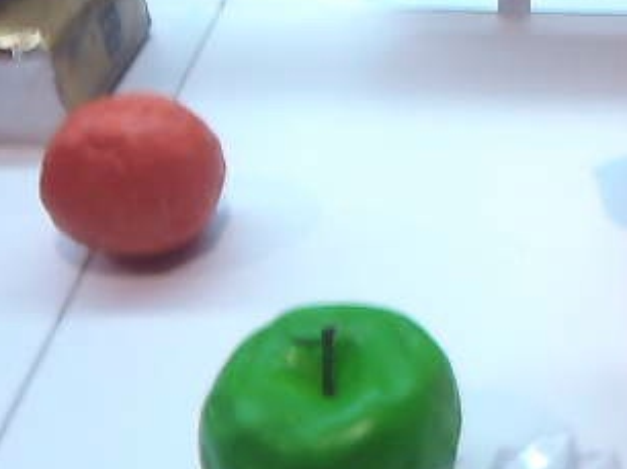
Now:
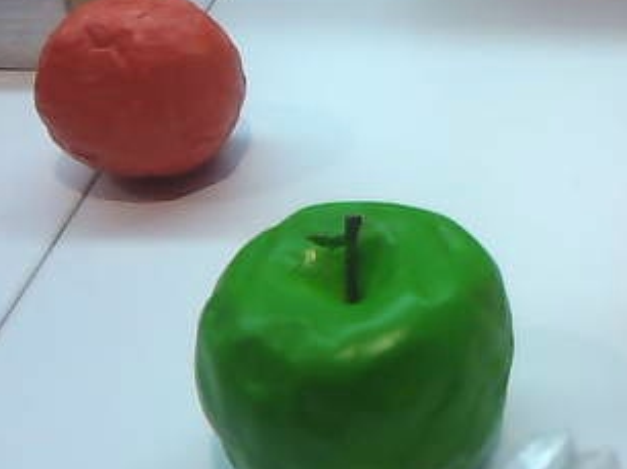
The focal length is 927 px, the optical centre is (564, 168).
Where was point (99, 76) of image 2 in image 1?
[99, 175]
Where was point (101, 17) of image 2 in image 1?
[98, 123]
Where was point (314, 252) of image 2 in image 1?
[295, 352]
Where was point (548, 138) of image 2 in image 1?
[496, 207]
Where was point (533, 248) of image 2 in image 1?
[482, 316]
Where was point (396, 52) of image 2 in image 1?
[359, 121]
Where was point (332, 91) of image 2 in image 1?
[302, 162]
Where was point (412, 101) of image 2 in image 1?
[375, 171]
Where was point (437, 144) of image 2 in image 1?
[397, 214]
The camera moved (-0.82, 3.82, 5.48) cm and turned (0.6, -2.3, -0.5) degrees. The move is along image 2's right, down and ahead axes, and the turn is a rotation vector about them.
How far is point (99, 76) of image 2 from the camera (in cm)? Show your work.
Same point in image 1: (99, 175)
Lens distortion: small
With the camera's turn undone = (99, 175) rotated by (-0.6, 2.3, 0.5) degrees = (145, 181)
Shift in y = 181 - 76 = 105 px
Pixels from centre = 181 - 168 = 13 px
Depth = (focal length * move down - pixels from centre * move ahead) / shift = (927 * 3.82 - 13 * 5.48) / 105 = (3541.14 - 71.24) / 105 = 3469.9 / 105 = 33.0 cm
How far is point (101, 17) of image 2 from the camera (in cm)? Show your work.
Same point in image 1: (98, 123)
Lens distortion: small
With the camera's turn undone = (98, 123) rotated by (-0.6, 2.3, 0.5) degrees = (144, 130)
Shift in y = 130 - 17 = 113 px
Pixels from centre = 130 - 168 = -38 px
Depth = (focal length * move down - pixels from centre * move ahead) / shift = (927 * 3.82 - (-38) * 5.48) / 113 = (3541.14 - (-208.24)) / 113 = 3749.38 / 113 = 33.2 cm
